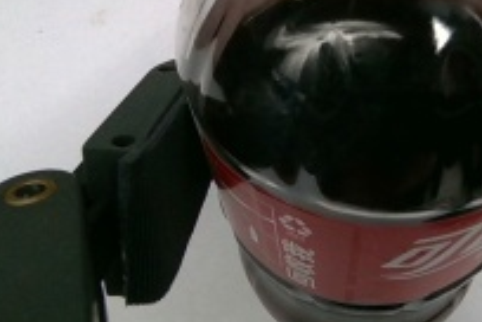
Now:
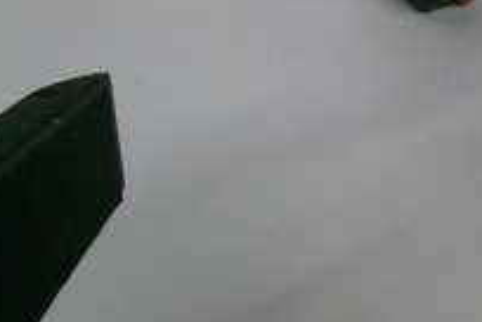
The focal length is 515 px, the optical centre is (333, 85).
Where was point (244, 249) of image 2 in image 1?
out of view
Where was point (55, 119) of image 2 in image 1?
on the gripper
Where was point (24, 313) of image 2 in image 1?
on the gripper
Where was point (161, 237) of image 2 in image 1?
out of view
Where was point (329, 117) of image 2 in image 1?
out of view
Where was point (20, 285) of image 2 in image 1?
on the gripper
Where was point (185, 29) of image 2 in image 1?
out of view
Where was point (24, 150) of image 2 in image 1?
on the gripper
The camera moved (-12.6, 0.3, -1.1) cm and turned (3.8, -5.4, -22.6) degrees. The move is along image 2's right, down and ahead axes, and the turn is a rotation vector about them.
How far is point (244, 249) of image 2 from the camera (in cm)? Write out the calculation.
In image 1: out of view, so can't triangulate
Depth by eye ≈ 17.4 cm
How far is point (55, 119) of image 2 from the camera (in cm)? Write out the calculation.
In image 1: it moves with the camera, so can't triangulate
Depth by eye ≈ 7.6 cm
